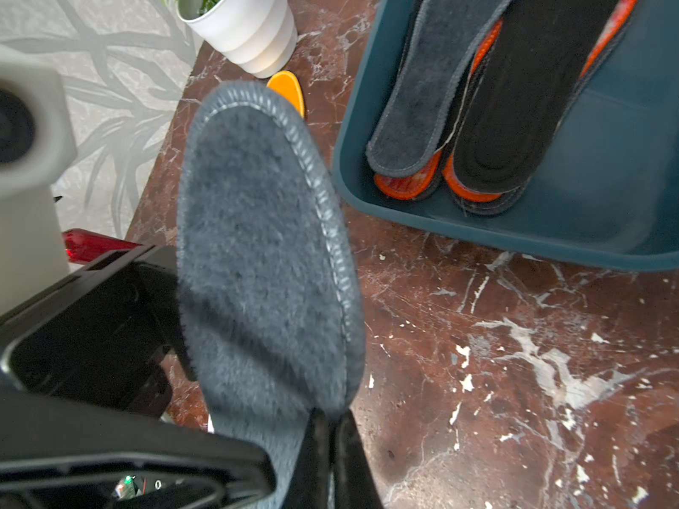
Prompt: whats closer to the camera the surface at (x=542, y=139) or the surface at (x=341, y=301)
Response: the surface at (x=341, y=301)

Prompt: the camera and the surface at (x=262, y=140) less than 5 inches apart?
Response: yes

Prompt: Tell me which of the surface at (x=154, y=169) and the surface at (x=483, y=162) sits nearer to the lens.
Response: the surface at (x=483, y=162)

